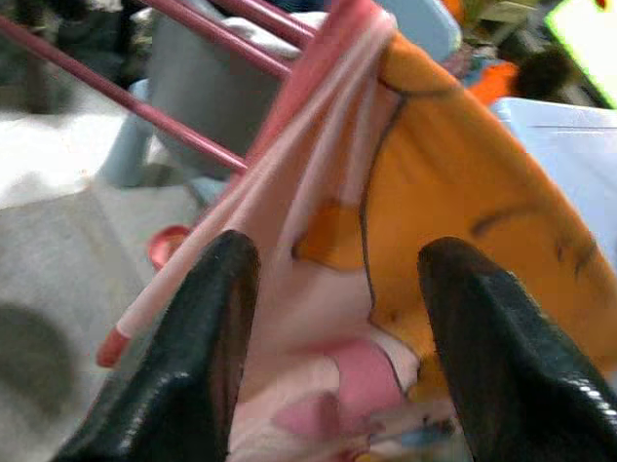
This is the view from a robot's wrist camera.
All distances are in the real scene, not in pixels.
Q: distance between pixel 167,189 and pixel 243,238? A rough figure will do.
My estimate is 916 mm.
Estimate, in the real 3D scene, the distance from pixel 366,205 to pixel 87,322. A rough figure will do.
It comes to 768 mm.
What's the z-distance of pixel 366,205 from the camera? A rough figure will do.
Roughly 149 mm from the viewpoint.
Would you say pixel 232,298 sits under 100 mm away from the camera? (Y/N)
Y.
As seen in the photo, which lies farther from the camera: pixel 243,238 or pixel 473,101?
Pixel 473,101 is the more distant one.
